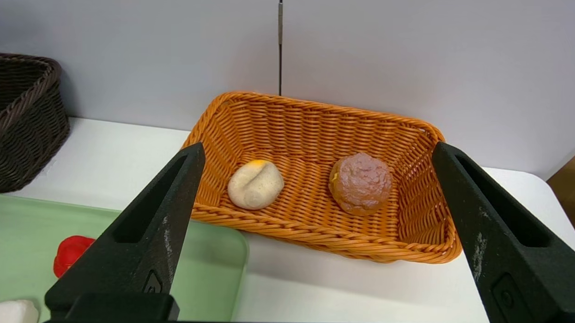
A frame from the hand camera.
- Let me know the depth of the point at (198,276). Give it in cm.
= 33.1
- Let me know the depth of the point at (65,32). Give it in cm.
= 39.1
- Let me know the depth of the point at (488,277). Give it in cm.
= 8.5
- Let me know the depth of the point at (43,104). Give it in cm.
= 39.6
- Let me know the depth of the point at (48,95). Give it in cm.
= 39.9
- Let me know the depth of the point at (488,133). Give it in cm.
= 40.7
